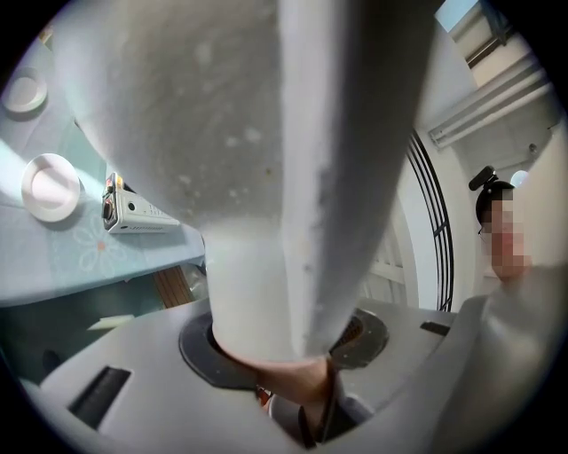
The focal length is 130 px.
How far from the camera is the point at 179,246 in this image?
475mm

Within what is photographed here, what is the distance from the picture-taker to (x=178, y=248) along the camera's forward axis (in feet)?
1.53

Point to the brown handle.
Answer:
(297, 386)

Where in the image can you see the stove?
(134,214)

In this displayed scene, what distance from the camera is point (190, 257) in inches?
20.59

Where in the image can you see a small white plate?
[50, 187]

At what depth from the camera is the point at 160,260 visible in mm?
352
